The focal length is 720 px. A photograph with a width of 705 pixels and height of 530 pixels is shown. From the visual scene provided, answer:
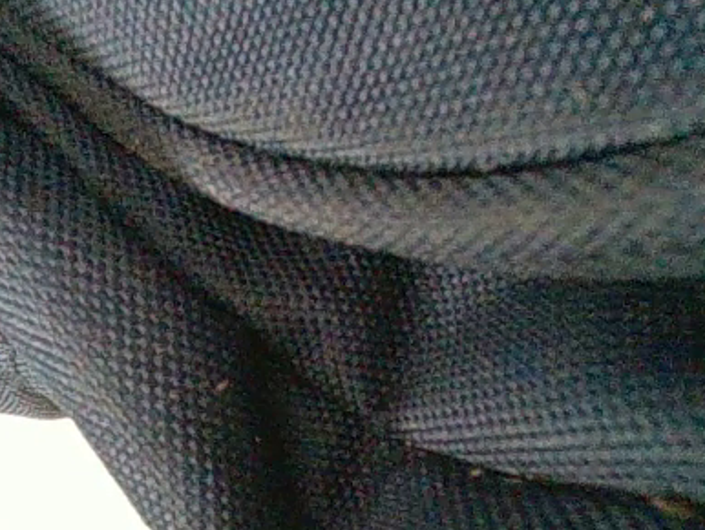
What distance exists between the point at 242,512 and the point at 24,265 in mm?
32

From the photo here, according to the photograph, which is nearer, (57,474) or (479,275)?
(479,275)

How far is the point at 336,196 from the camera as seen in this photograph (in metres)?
0.065

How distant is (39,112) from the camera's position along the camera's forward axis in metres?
0.073

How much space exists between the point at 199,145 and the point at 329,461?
33 millimetres

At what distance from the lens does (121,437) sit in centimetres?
6.6

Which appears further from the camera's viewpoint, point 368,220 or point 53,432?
point 53,432

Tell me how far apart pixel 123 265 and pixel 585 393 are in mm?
44

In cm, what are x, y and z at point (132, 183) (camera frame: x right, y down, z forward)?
(-2.2, -0.8, 7.2)

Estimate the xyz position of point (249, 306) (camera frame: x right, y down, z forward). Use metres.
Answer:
(-0.010, 0.004, 0.072)

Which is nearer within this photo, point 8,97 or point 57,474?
point 8,97

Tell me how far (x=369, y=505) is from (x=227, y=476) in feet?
0.046

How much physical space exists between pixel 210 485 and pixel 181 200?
0.094 feet

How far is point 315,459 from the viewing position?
7.1 cm

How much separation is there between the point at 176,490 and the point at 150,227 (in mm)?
26

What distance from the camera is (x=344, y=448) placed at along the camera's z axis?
7.1 cm

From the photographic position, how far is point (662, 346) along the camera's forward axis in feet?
0.195

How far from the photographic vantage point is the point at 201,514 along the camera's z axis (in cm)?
6.4

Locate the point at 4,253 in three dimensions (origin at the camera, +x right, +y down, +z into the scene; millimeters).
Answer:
(-34, -1, 68)

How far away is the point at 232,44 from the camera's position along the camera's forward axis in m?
0.064

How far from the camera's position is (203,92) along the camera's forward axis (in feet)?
0.214
